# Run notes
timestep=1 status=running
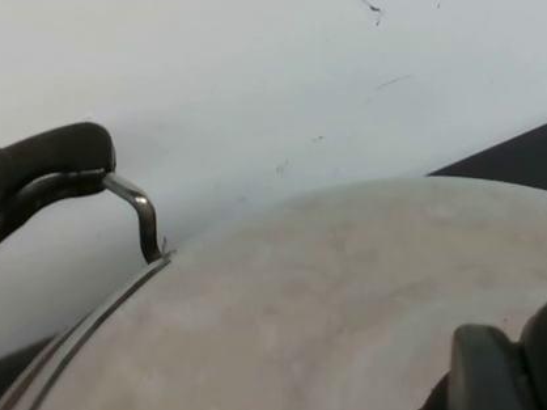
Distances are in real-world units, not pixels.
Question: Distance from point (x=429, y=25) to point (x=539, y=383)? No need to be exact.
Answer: ~0.30 meters

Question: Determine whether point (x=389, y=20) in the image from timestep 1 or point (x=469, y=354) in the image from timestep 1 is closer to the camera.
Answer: point (x=469, y=354) in the image from timestep 1

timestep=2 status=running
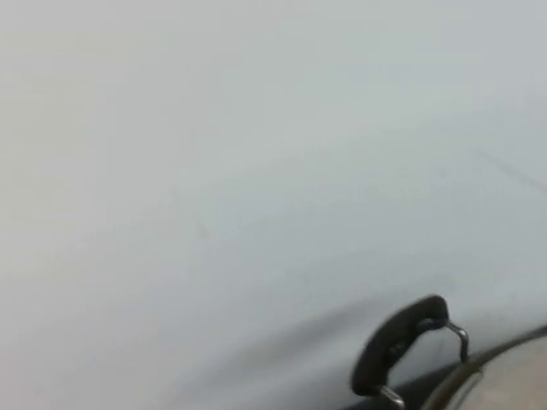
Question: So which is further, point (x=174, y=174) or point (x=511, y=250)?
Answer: point (x=511, y=250)

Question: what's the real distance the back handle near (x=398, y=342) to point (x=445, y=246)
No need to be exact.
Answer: ~0.11 meters

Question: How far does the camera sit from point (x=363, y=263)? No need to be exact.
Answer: ~0.55 meters

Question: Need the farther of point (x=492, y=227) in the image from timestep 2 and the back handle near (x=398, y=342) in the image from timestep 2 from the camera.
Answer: point (x=492, y=227) in the image from timestep 2

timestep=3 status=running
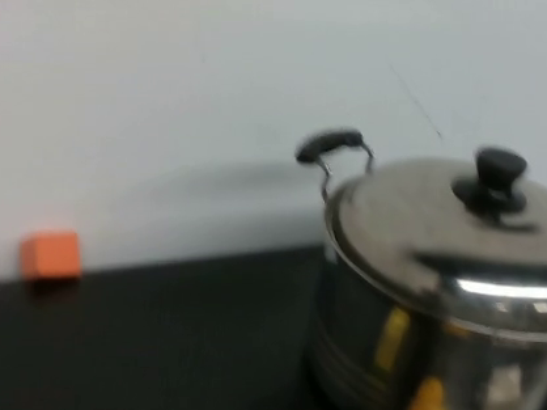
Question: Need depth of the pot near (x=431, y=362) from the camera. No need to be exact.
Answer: ~0.50 meters

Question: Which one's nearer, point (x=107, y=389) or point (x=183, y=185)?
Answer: point (x=107, y=389)

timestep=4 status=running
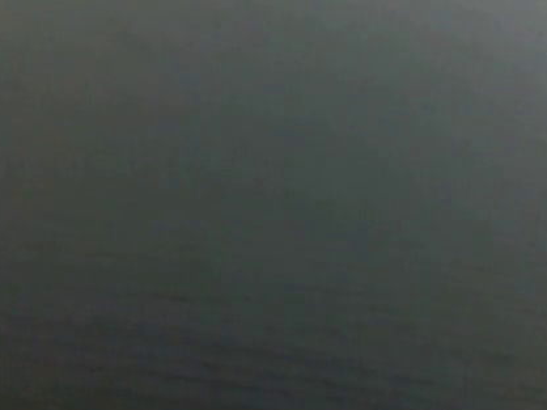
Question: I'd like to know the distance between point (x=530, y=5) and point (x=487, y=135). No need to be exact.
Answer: ~0.11 meters

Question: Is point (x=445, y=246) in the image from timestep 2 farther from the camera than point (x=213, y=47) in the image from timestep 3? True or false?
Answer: false

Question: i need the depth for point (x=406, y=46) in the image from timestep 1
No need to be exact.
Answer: ~0.38 meters

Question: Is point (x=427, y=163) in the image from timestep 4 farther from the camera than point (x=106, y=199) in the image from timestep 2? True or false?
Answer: false

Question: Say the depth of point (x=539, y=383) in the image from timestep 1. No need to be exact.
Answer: ~0.10 meters

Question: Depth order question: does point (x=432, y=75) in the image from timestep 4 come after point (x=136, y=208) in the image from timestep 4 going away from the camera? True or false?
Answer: true

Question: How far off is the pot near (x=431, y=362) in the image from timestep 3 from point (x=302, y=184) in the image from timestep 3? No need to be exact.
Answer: ~0.31 meters

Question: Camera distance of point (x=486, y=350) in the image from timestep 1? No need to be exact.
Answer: ~0.10 meters

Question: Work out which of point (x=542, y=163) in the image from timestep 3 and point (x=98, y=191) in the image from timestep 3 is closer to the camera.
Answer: point (x=98, y=191) in the image from timestep 3

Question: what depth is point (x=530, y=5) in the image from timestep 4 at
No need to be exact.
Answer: ~0.35 meters

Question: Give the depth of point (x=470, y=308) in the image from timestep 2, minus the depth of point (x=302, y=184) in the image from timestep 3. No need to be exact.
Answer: -0.16 meters

